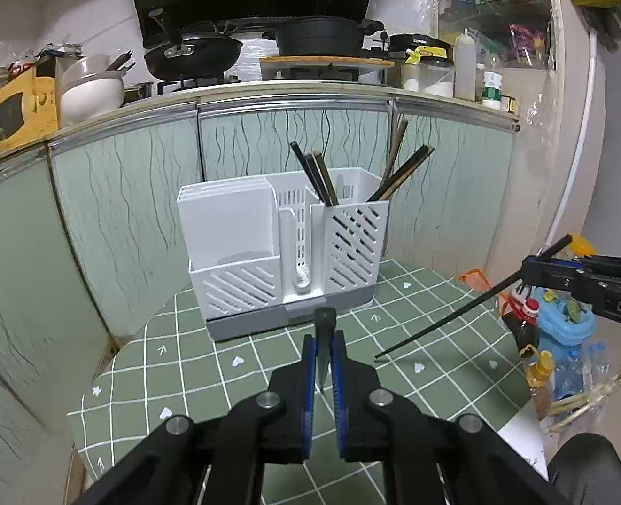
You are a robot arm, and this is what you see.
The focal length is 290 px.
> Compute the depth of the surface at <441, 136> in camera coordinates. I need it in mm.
653mm.
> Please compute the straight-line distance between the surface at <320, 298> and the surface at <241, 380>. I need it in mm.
143mm.
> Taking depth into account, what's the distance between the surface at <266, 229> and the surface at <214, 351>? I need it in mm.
165mm.
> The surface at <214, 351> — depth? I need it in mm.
334mm.
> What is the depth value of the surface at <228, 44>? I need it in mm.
684mm.
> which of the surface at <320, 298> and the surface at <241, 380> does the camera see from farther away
The surface at <320, 298>.
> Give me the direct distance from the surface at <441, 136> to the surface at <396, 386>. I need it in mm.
632mm.
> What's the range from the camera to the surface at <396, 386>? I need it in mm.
288mm.
